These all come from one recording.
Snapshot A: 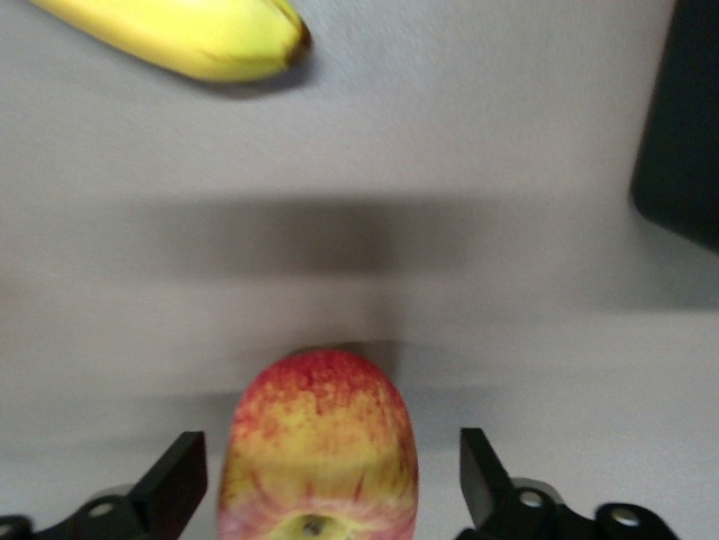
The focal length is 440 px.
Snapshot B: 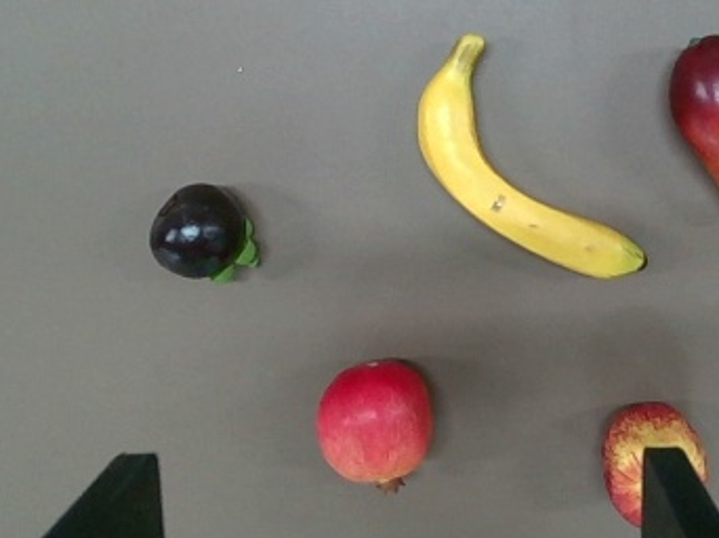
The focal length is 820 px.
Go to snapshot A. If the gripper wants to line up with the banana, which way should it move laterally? left
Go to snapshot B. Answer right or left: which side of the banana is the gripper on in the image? left
